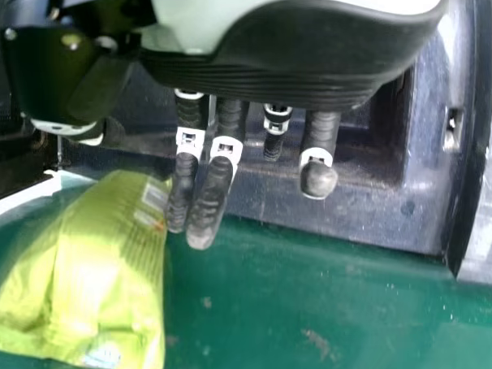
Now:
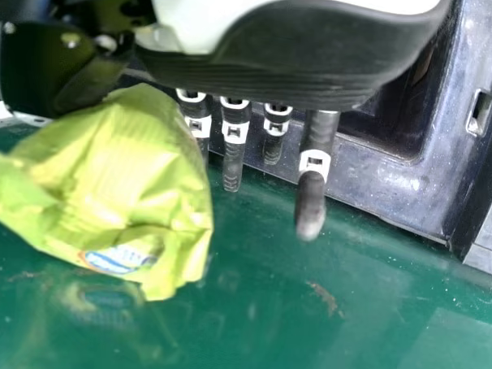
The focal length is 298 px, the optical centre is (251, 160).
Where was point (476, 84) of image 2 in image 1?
[444, 102]
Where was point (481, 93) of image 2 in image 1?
[451, 109]
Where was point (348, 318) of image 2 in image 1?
[341, 358]
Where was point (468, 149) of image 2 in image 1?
[447, 166]
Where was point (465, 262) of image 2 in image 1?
[459, 278]
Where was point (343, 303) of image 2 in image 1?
[336, 345]
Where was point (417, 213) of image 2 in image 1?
[409, 236]
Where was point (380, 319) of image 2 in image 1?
[372, 354]
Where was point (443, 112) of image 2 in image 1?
[416, 137]
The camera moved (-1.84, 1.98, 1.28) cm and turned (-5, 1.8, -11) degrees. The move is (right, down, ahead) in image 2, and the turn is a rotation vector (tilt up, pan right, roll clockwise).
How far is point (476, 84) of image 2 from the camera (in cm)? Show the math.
In image 1: (444, 102)
Lens distortion: too large to triangulate
Depth ≈ 14.9 cm
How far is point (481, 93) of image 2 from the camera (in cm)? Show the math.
In image 1: (451, 109)
Lens distortion: too large to triangulate
Depth ≈ 14.8 cm
